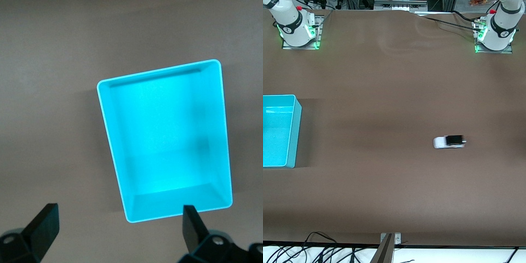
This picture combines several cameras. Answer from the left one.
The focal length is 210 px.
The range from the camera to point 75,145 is 47.5 cm.
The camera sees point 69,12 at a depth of 41.7 cm.
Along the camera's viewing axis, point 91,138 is 47.2 cm out.
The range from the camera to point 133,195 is 48.6 cm.
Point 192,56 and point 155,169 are 25.5 cm apart.
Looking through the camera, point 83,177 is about 49.2 cm away.
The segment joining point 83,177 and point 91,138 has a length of 9.6 cm.
